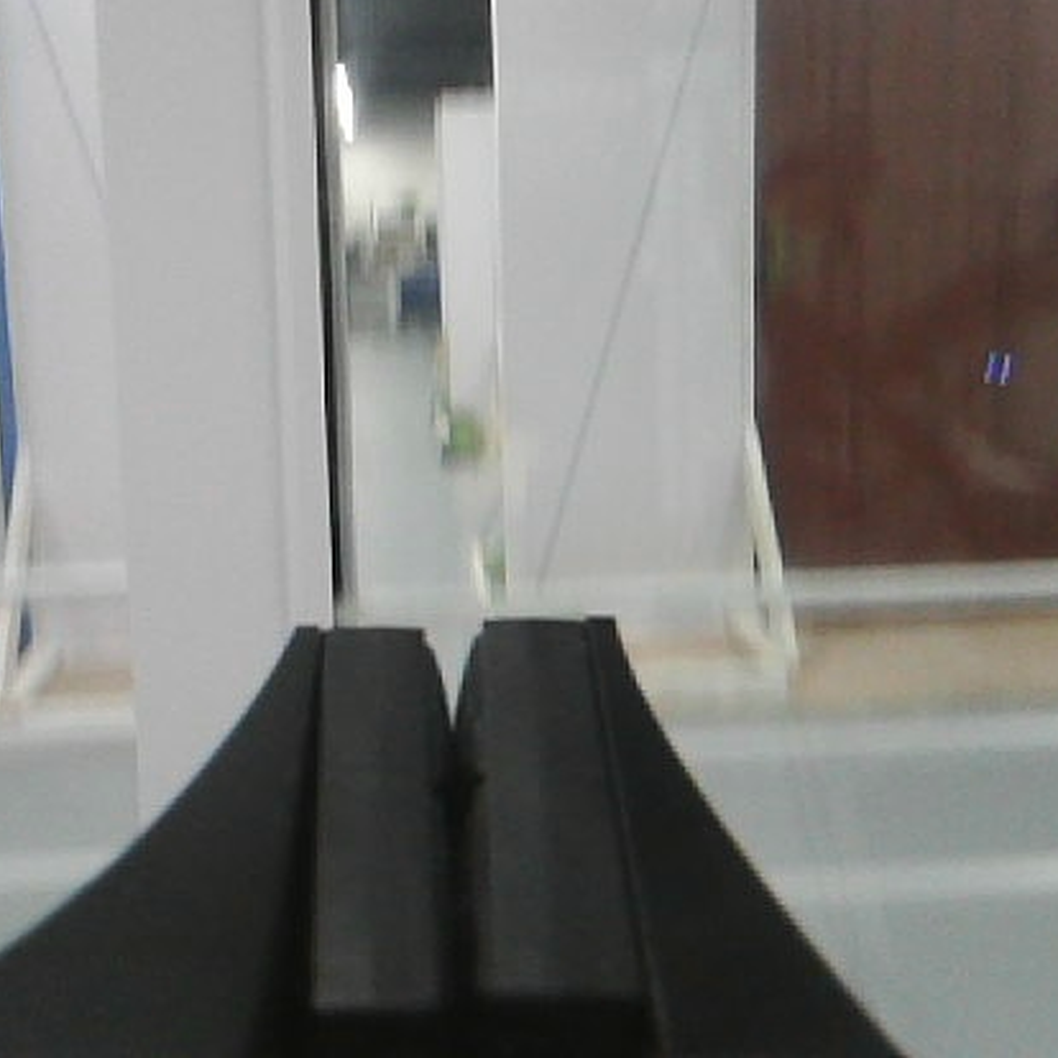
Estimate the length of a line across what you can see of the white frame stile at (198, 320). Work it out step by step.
Physical size ≈ 7.6 cm
Endpoints: (117, 325), (324, 314)
Size in the image = √((324 - 117)² + (325 - 314)²) = 207 px
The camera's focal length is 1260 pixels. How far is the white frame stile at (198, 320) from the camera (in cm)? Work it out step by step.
Distance = focal length · physical size / size in the image = 1260 · 7.6 / 207 = 46.3 cm
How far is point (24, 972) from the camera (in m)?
0.071
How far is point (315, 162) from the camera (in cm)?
47.4
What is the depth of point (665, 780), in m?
0.093
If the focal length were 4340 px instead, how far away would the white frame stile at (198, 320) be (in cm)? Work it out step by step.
Distance = focal length · physical size / size in the image = 4340 · 7.6 / 207 = 159.3 cm
